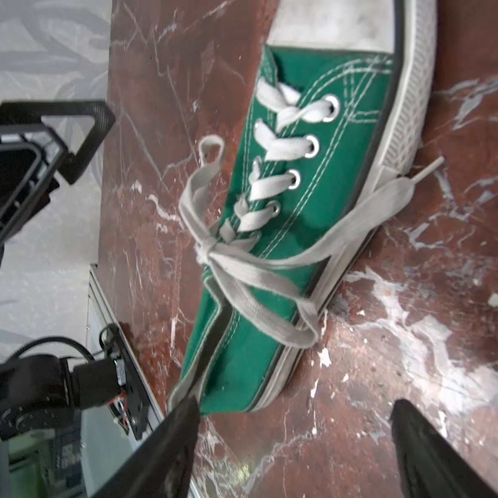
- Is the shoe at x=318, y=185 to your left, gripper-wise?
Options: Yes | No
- No
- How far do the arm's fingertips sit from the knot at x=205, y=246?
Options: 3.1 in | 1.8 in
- 3.1 in
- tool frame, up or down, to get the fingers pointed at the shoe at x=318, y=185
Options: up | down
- up
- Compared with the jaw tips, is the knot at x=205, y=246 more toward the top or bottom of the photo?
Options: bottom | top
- top
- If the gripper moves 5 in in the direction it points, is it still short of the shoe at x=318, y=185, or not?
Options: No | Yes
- No
